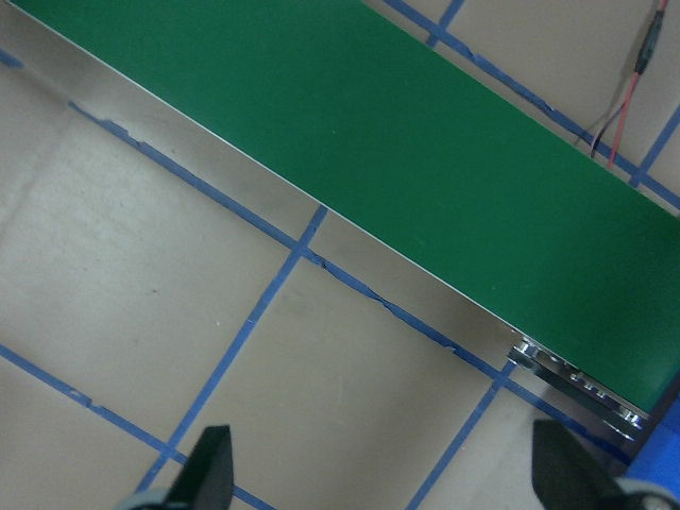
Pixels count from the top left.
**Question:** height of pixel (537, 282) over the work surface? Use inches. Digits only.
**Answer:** 2.8

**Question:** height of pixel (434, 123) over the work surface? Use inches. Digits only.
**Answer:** 2.7

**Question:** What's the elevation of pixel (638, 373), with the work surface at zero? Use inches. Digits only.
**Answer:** 2.7

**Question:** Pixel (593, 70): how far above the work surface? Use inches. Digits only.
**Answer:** 0.0

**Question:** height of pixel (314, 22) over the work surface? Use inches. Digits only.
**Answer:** 2.5

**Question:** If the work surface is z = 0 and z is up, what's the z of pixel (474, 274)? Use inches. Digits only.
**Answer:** 2.8

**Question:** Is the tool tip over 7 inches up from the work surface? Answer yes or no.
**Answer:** yes

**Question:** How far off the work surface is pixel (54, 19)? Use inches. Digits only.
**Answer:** 2.8

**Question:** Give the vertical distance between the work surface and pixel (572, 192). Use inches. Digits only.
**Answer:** 2.7

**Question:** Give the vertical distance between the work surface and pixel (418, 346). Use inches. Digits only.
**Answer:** 0.0

